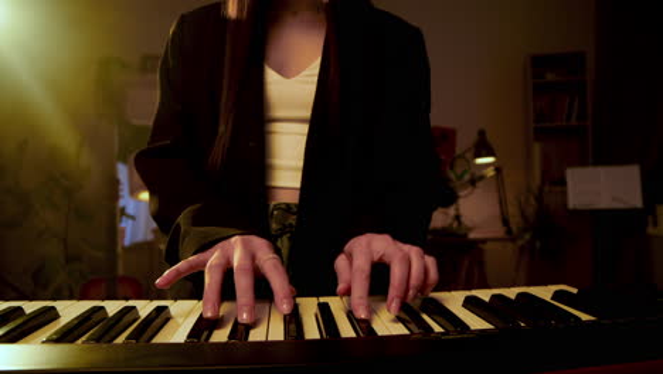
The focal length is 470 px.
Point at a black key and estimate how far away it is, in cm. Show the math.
Location: (546, 309)
Endpoints: (516, 296), (581, 322)
Size in the image = sqrt((581 - 516)**2 + (322 - 296)**2) = 70 px
Physical size ~ 5.9 cm
Depth = focal length * physical size / size in the image = 470 * 5.9 / 70 = 39.6 cm
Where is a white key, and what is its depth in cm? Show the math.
Location: (61, 320)
Endpoints: (24, 343), (99, 301)
Size in the image = sqrt((99 - 24)**2 + (343 - 301)**2) = 86 px
Physical size ~ 7.7 cm
Depth = focal length * physical size / size in the image = 470 * 7.7 / 86 = 42.1 cm
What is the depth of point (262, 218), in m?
0.660
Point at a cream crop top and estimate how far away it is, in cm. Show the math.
Location: (288, 123)
Endpoints: (281, 186), (293, 77)
Size in the image = sqrt((293 - 281)**2 + (186 - 77)**2) = 110 px
Physical size ~ 16.4 cm
Depth = focal length * physical size / size in the image = 470 * 16.4 / 110 = 70.1 cm
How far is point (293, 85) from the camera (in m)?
0.704
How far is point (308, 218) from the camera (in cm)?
64.4
